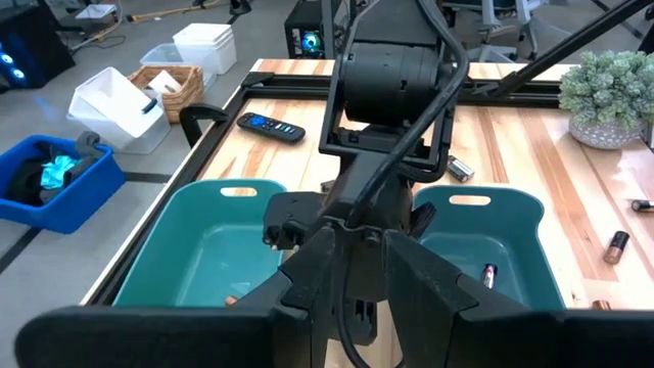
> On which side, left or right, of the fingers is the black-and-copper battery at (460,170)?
right
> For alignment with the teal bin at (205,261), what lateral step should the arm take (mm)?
172 mm left
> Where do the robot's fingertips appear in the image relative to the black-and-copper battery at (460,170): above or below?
below
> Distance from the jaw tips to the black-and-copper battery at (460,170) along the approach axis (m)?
about 0.388 m
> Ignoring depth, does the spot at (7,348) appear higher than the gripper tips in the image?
no
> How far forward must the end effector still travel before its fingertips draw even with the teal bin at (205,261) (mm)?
about 272 mm
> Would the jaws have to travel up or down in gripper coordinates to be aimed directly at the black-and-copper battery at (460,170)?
down
